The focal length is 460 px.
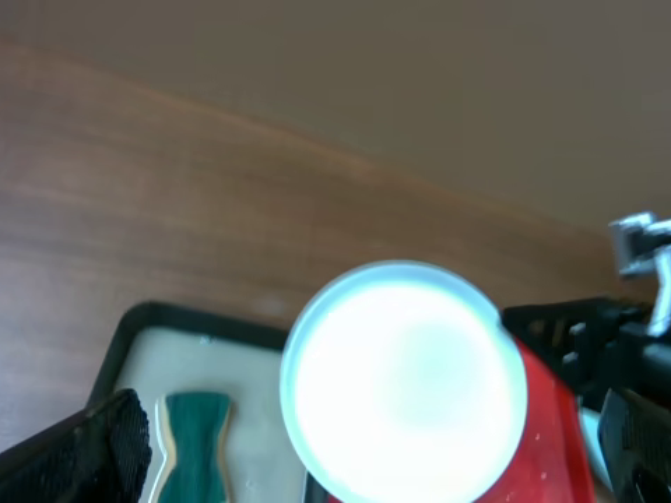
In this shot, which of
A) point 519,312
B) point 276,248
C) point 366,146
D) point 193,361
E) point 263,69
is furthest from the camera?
point 366,146

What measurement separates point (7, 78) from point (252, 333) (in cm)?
40.1

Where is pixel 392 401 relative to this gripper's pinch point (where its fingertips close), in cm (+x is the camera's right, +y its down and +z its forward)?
(2.9, 6.2, 19.3)

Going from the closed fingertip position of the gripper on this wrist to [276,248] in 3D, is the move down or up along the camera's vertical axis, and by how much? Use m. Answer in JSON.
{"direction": "up", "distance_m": 0.038}

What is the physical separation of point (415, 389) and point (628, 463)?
224 millimetres

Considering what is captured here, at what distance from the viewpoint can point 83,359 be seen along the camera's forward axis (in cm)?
39.2

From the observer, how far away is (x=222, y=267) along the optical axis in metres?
0.478

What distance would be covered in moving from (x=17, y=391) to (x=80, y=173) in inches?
8.80

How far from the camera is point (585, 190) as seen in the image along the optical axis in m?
0.648

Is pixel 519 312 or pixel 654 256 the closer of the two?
pixel 654 256

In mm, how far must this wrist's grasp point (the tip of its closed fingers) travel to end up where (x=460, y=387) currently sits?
243

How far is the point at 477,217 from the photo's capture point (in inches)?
25.40

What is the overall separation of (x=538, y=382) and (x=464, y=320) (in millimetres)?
251

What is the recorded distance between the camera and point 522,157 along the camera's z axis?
61.1cm

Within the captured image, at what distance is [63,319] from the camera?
405 mm

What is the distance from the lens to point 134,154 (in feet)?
1.710

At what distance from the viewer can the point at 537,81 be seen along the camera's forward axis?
20.19 inches

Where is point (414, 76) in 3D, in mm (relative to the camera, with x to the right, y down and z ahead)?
(94, -206, 527)

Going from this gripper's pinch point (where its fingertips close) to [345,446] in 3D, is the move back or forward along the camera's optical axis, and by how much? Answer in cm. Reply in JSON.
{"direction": "forward", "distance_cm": 16.7}

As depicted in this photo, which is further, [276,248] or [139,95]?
[139,95]

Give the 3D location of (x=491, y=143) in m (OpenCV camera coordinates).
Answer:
(0.211, -0.146, 0.596)

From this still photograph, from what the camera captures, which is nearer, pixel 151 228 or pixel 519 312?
pixel 519 312

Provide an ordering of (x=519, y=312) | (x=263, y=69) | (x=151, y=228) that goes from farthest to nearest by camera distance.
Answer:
1. (x=263, y=69)
2. (x=151, y=228)
3. (x=519, y=312)

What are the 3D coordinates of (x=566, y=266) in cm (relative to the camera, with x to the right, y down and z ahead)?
(34.7, 2.2, 65.2)

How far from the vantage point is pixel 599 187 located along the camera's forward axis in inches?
25.20

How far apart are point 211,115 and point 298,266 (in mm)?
237

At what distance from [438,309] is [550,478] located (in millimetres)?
278
